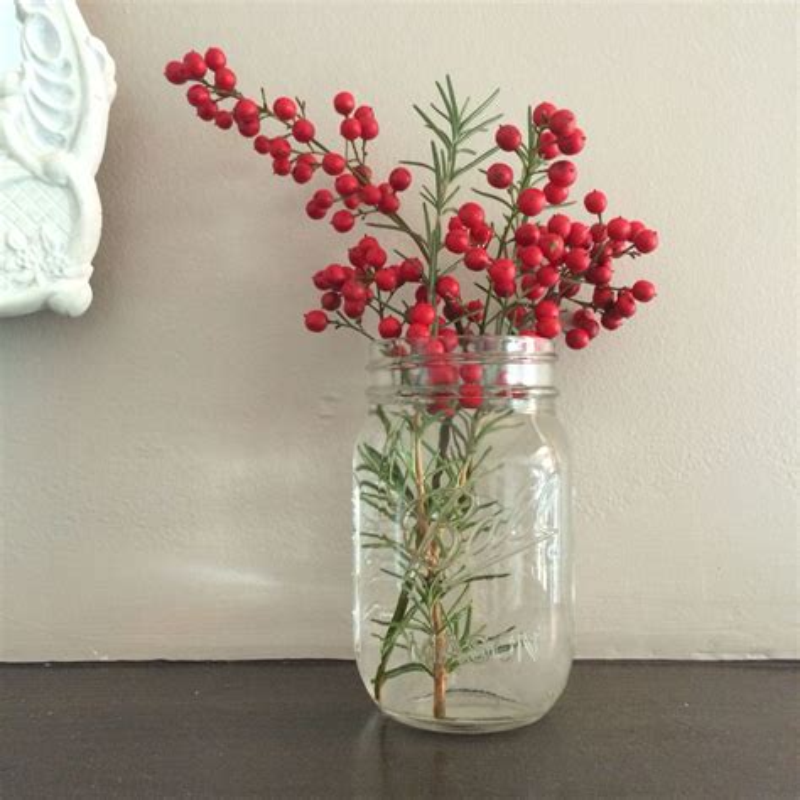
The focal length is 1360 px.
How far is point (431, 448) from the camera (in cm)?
49.0
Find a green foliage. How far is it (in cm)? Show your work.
Position in the image: (431, 529)
Edges: (427, 670), (434, 417)
Span in pixels = sqrt((434 - 427)**2 + (670 - 417)**2) = 253 px
Real span ~ 9.1 cm
Depth = focal length * real span / span in pixels = 1360 * 9.1 / 253 = 48.9 cm
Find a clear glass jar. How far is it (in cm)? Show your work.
Position in the image: (461, 535)
Edges: (461, 340), (464, 731)
Span in pixels = sqrt((464 - 461)**2 + (731 - 340)**2) = 391 px
Real span ~ 14.2 cm
Depth = focal length * real span / span in pixels = 1360 * 14.2 / 391 = 49.4 cm
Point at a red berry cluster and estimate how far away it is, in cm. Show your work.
Position in the image: (493, 257)
Edges: (166, 75), (635, 308)
Span in pixels = sqrt((635 - 166)**2 + (308 - 75)**2) = 524 px
Real span ~ 19.2 cm
Depth = focal length * real span / span in pixels = 1360 * 19.2 / 524 = 49.8 cm
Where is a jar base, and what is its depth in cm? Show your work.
Position in the image: (468, 713)
Edges: (383, 713), (549, 709)
Span in pixels = sqrt((549 - 383)**2 + (713 - 709)**2) = 166 px
Real span ~ 5.9 cm
Depth = focal length * real span / span in pixels = 1360 * 5.9 / 166 = 48.3 cm
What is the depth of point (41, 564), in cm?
56.0
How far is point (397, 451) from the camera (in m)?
0.49
